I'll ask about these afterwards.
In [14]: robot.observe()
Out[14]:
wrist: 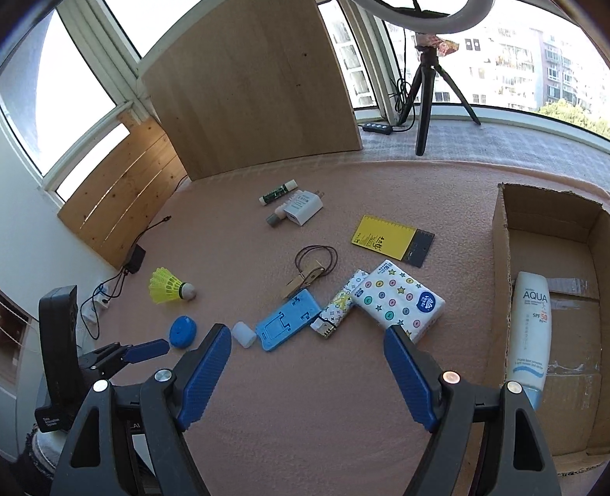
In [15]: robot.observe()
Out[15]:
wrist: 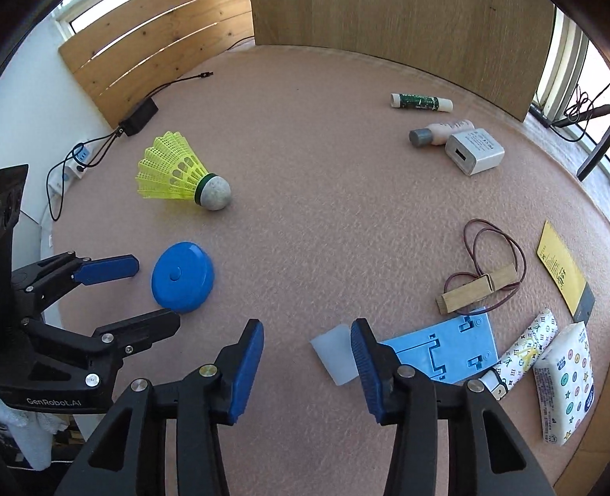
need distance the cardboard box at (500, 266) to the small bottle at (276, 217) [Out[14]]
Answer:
My estimate is 30.5 centimeters.
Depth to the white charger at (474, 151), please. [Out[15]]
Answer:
Maybe 14.5 centimeters.
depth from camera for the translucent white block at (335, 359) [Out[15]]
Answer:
Looks like 12.0 centimeters.
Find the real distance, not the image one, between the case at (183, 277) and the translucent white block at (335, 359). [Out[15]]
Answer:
I get 10.9 centimeters.
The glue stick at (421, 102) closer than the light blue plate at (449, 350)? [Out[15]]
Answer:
no
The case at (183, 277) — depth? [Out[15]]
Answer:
It's 14.5 centimeters away.
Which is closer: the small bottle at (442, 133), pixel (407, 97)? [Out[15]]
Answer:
Should be the small bottle at (442, 133).
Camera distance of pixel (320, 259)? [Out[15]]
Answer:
Its depth is about 15.0 centimeters.
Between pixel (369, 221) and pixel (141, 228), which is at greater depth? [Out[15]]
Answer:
Looks like pixel (141, 228).
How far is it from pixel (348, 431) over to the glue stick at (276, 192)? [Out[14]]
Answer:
About 36.8 centimeters.
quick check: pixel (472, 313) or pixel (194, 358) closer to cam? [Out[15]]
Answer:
Pixel (472, 313), by the look of it.
